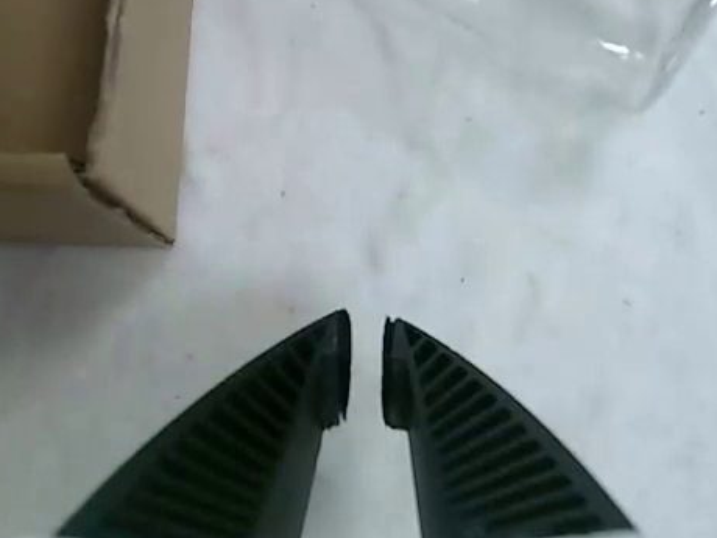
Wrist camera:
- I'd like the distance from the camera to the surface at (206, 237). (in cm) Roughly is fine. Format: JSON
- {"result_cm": 18}
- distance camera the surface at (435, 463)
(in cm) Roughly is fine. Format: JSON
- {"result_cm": 10}
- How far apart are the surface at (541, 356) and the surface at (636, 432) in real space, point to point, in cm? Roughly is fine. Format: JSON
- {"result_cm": 3}
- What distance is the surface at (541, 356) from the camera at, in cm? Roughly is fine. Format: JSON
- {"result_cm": 17}
